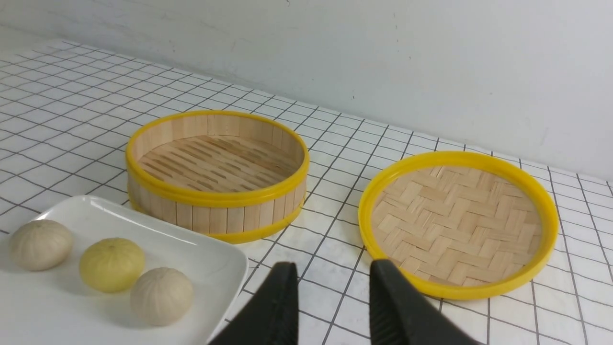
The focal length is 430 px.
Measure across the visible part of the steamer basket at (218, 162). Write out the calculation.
Actual size ≈ 21.3 cm
Edges: (126, 155), (305, 191)
Size in the image = sqrt((305 - 126)^2 + (191 - 155)^2) = 183 px
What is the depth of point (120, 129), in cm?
70.0
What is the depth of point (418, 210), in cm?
55.1
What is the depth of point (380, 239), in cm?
51.9
